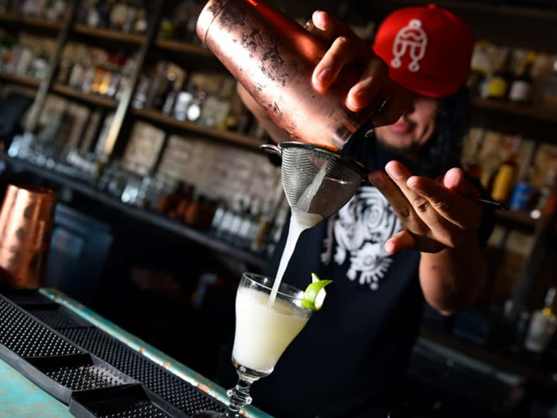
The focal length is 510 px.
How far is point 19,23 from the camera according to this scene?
518 centimetres

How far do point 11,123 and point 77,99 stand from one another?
0.63 meters

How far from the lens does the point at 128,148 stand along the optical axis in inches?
175

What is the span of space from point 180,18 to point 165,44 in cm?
60

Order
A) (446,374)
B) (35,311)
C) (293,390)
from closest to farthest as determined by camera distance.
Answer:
(35,311) < (293,390) < (446,374)

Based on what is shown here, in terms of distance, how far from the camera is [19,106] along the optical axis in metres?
4.61

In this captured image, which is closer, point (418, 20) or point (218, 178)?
point (418, 20)

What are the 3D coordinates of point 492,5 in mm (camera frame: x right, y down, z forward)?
(1190, -1133, 2821)

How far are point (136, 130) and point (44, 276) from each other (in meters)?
3.31

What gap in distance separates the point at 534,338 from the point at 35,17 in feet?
15.9

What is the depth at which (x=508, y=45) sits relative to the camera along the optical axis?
3.20 meters

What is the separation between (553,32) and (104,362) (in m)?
2.96

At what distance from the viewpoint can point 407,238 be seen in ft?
3.04

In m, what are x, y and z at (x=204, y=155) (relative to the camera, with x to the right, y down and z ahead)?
(-0.60, -0.43, 4.23)

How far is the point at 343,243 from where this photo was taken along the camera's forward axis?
4.96 feet

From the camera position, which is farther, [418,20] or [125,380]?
[418,20]

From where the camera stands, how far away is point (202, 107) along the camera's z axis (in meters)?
3.95

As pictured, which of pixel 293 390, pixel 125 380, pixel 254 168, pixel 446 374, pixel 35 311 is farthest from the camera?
pixel 254 168

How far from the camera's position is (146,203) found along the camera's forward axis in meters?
3.61

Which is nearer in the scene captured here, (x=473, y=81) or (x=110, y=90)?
(x=473, y=81)

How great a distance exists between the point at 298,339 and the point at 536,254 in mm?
1619

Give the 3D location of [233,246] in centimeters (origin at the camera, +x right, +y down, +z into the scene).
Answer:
(-26, 21, 298)

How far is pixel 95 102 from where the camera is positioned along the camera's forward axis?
4.65 meters
